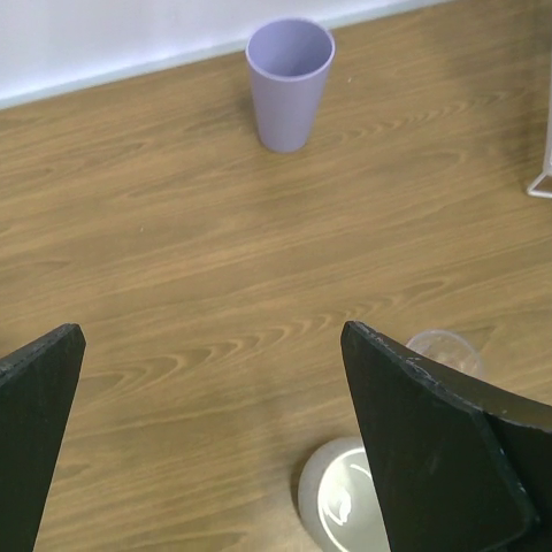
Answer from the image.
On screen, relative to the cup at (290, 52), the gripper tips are lower.
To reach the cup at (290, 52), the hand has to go right.
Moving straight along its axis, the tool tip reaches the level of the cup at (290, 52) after 16.3 inches.
